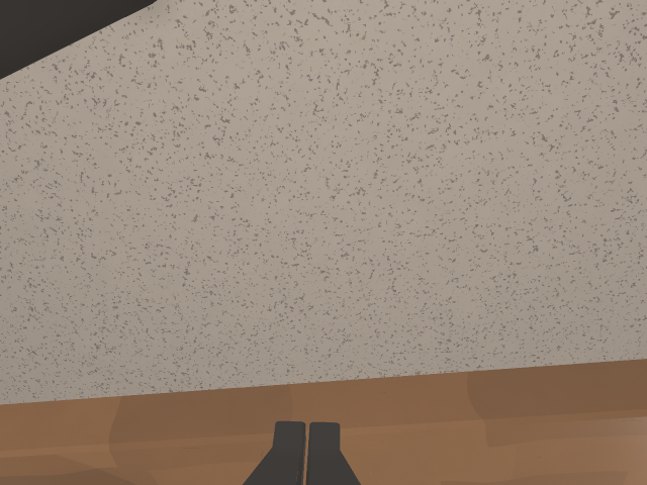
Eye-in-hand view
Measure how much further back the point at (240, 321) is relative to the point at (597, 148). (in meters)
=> Roughly 0.212 metres farther from the camera.
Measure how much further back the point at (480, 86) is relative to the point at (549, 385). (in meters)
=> Roughly 0.636 metres farther from the camera.
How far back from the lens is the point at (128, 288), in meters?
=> Its depth is about 1.079 metres.
